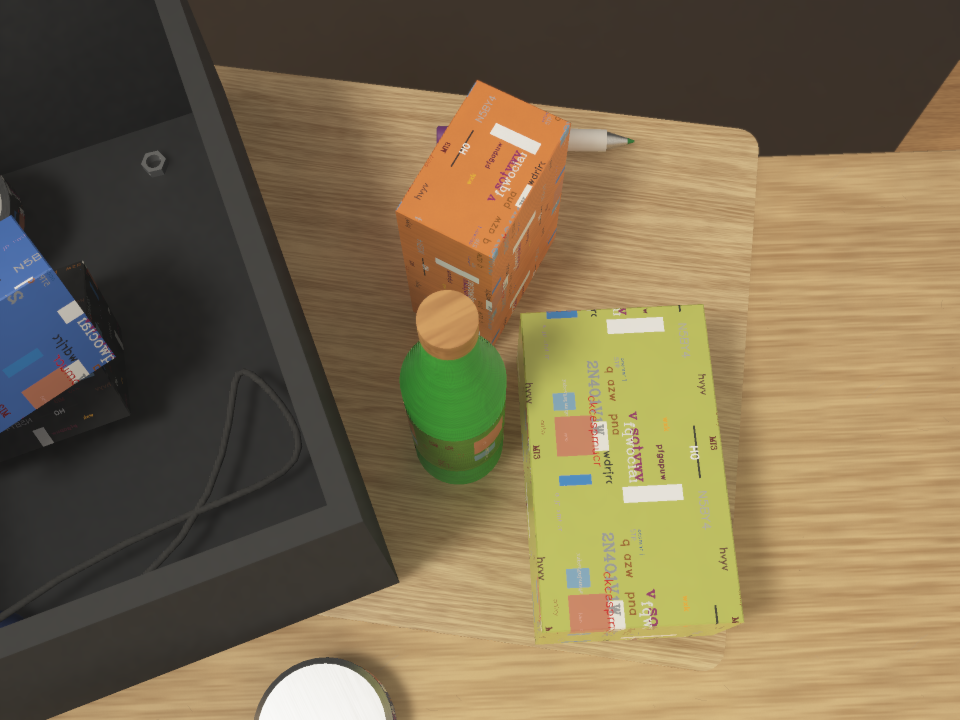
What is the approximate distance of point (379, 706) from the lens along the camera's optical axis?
643 millimetres

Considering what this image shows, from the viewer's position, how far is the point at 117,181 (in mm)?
792

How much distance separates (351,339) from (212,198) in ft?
0.500

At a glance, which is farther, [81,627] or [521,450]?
[521,450]

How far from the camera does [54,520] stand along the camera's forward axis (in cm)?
71.0

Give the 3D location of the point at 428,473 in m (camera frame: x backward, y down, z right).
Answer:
(-0.722, 0.077, -0.035)

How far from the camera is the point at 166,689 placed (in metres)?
0.680

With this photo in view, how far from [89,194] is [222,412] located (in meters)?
0.201

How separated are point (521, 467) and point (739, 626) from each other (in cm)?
17.4

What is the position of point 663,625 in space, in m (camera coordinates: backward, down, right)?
(-0.600, 0.149, 0.103)

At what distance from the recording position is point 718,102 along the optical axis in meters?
1.356

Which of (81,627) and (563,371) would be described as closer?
(81,627)

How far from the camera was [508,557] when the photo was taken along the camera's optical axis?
0.703m

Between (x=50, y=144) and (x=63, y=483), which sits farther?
(x=50, y=144)

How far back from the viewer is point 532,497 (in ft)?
2.060

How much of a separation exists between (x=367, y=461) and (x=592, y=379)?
17.4 centimetres

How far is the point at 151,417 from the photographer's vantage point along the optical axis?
73.3cm
